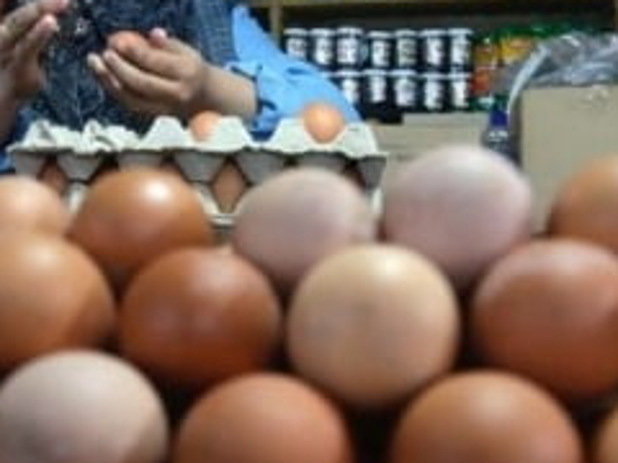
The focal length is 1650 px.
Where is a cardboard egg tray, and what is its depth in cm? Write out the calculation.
Location: (196, 158)
Endpoints: (11, 155), (384, 160)
Apparent size = sqrt((384 - 11)^2 + (160 - 155)^2) = 373 px
Real size ≈ 28.0 cm
Distance from the camera = focal length * real size / apparent size = 1650 * 28.0 / 373 = 123.9 cm
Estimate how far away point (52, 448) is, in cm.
81.8
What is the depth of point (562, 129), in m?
1.97
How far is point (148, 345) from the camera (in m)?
0.84
